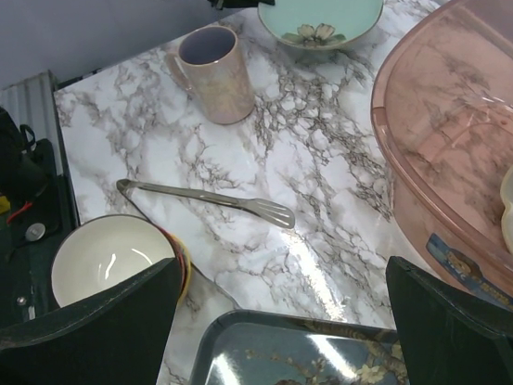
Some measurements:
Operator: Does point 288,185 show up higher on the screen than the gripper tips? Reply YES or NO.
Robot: YES
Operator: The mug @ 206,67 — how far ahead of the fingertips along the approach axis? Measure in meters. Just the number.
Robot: 0.381
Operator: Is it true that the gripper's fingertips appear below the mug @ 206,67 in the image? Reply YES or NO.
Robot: YES
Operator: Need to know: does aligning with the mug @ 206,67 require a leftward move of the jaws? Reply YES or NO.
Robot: YES
